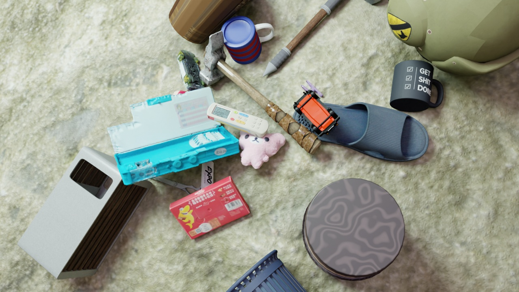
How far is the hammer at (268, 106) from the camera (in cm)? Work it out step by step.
Edge pixels: (209, 39), (313, 153)
Physical size across the view ≈ 31.4 cm
Size in the image = √((313 − 209)² + (153 − 39)²) = 154 px
Focal length ≈ 370 px
Distance = focal length × physical size ÷ size in the image = 370 × 31.4 ÷ 154 = 75.4 cm
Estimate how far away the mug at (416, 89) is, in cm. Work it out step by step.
Edge pixels: (391, 91), (443, 91)
Physical size across the view ≈ 10.2 cm
Size in the image = 443 − 391 = 52 px
Distance = focal length × physical size ÷ size in the image = 370 × 10.2 ÷ 52 = 72.6 cm
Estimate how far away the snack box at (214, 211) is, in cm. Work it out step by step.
Edge pixels: (179, 223), (241, 194)
Physical size across the view ≈ 13.5 cm
Size in the image = √((241 − 179)² + (223 − 194)²) = 68 px
Distance = focal length × physical size ÷ size in the image = 370 × 13.5 ÷ 68 = 73.5 cm
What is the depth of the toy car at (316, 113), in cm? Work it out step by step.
Edge pixels: (300, 98), (331, 129)
Physical size across the view ≈ 8.4 cm
Size in the image = √((331 − 300)² + (129 − 98)²) = 44 px
Distance = focal length × physical size ÷ size in the image = 370 × 8.4 ÷ 44 = 70.6 cm
